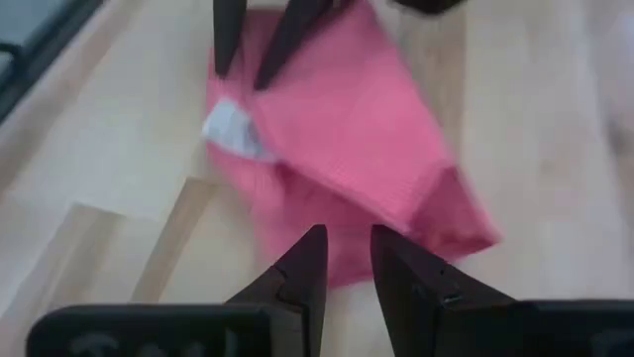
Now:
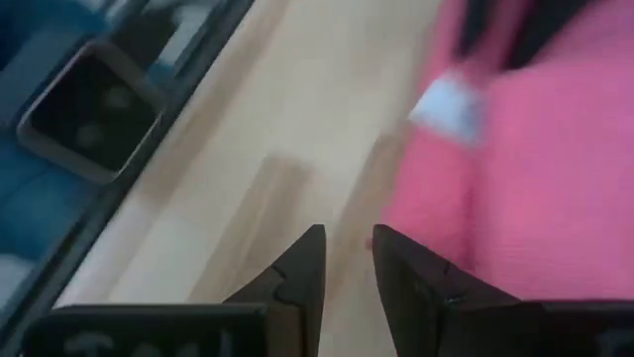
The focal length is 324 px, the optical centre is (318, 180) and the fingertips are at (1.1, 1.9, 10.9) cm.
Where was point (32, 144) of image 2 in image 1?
out of view
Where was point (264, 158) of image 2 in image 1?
[69, 209]
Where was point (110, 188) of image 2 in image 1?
out of view
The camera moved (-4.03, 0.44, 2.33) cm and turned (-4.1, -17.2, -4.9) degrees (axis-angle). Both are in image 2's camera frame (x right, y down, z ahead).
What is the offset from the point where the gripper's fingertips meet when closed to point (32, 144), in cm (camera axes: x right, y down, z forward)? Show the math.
Match in image 1: out of view, so can't triangulate
Depth ≈ 10.6 cm
Right of the camera = (x - centre x) * depth / focal length = (32 - 318) * 10.6 / 324 = -9.4 cm
Down from the camera = (y - centre y) * depth / focal length = (144 - 180) * 10.6 / 324 = -1.2 cm
From the fingertips = (right, down, depth) - fingertips = (-9.4, -1.2, 10.6) - (1.1, 1.9, 10.9) = (-10.5, -3.1, -0.3) cm
Would closing now pinch that exact spot? no
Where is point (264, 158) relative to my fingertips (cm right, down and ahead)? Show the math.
Match in image 1: (69, 209)
Lens distortion: small
With the camera's turn undone = (69, 209) rotated by (4.1, 17.2, 4.9) degrees = (198, 169)
Disparity in x = 198 - 264 = -66 px
Pixels from centre = 198 - 318 = -120 px
Depth = (focal length * move right - pixels from centre * move ahead) / disparity = (324 * (-4.03) - (-120) * 2.33) / (-66) = (-1305.72 - (-279.6)) / (-66) = -1026.12 / (-66) = 15.5 cm
Right of the camera = (x - centre x) * depth / focal length = (264 - 318) * 15.5 / 324 = -2.6 cm
Down from the camera = (y - centre y) * depth / focal length = (158 - 180) * 15.5 / 324 = -1.1 cm
From the fingertips = (right, down, depth) - fingertips = (-2.6, -1.1, 15.5) - (1.1, 1.9, 10.9) = (-3.7, -3.0, 4.6) cm
Would closing now pinch that exact spot? no
